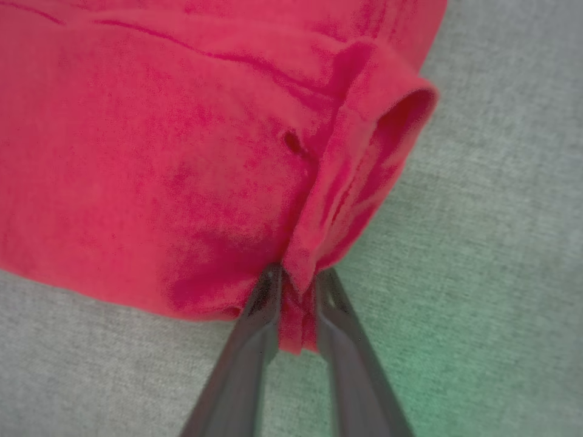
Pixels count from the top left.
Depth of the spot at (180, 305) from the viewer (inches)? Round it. Roughly 4 inches.
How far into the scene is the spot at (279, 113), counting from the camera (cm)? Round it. 9 centimetres or so.
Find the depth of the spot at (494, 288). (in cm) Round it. That's 9 centimetres.
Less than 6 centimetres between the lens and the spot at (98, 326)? nope
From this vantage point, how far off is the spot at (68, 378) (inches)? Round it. Its depth is about 4 inches.
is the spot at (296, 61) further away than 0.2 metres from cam nope
